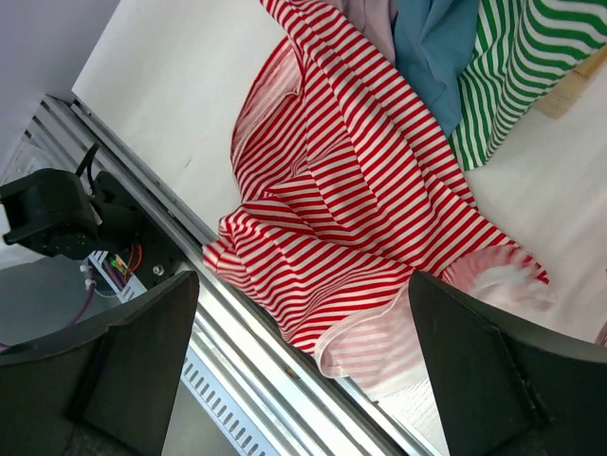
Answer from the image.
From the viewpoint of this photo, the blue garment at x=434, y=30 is 0.297 meters away.
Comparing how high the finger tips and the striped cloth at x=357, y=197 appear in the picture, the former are lower.
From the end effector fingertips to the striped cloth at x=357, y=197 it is 0.222 meters.
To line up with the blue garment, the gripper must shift right.
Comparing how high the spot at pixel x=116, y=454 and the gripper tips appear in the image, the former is lower.
